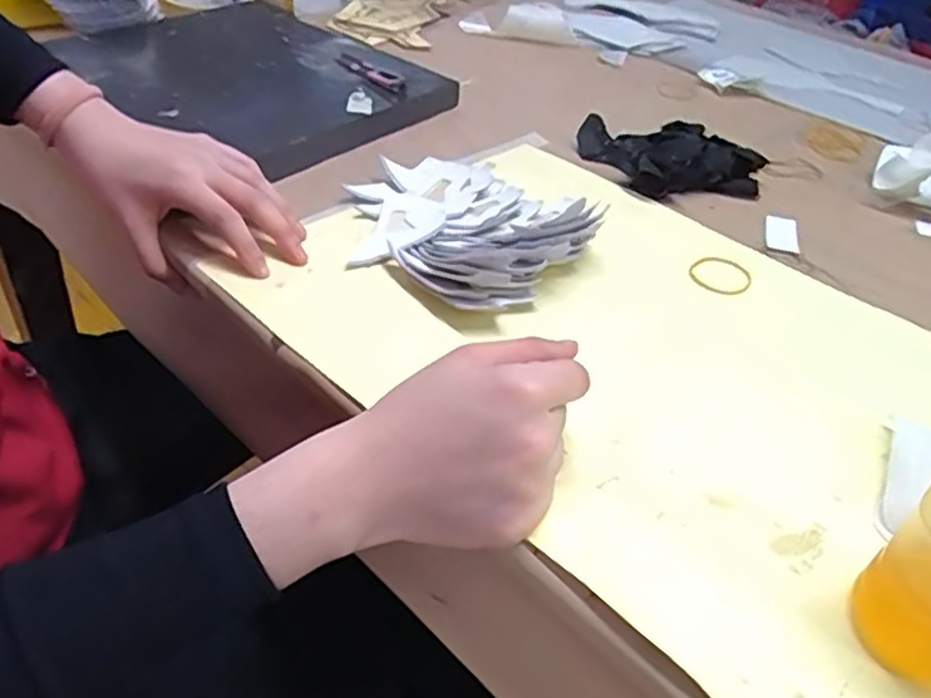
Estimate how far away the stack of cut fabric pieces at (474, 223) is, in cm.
49.1
